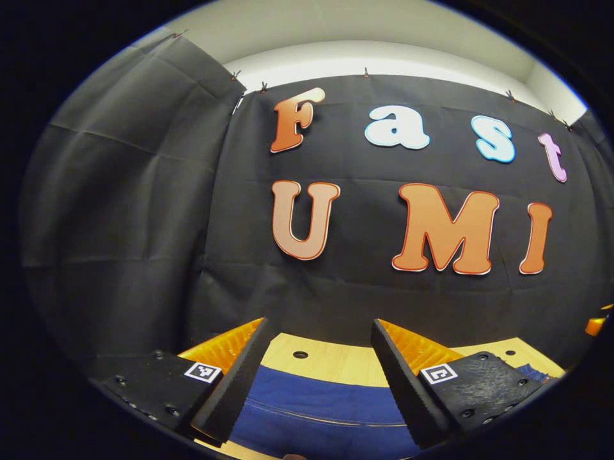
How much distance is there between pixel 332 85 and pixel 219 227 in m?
0.961

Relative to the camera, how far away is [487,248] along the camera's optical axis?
53.0 cm

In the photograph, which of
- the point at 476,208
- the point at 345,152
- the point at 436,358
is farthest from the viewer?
the point at 345,152

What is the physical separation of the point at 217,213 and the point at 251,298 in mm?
474

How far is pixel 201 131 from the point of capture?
0.768 m

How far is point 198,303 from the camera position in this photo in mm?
826

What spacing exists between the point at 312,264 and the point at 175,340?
0.794 m

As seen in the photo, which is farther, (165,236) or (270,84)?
(270,84)

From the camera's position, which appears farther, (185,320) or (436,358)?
(185,320)

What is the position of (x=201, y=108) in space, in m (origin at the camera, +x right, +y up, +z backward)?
(-0.519, 0.664, -0.722)

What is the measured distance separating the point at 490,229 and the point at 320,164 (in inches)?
28.67

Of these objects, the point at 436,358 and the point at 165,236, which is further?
the point at 165,236

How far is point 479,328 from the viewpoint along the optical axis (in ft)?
1.766

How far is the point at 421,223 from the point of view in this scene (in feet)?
2.074

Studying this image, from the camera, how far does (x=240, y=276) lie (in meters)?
0.863

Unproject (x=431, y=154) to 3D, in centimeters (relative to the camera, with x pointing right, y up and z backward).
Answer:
(45.9, 32.5, -61.6)

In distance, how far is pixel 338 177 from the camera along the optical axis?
74.8 cm

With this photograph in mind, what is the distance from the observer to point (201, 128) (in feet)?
2.498

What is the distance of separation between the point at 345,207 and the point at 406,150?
1.154 ft

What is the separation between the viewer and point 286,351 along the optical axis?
712 mm

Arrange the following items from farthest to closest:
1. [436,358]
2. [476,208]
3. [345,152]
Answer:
[345,152] > [476,208] > [436,358]

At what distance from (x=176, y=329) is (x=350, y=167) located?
1.115 meters

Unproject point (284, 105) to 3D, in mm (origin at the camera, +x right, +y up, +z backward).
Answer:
(-124, 721, -858)
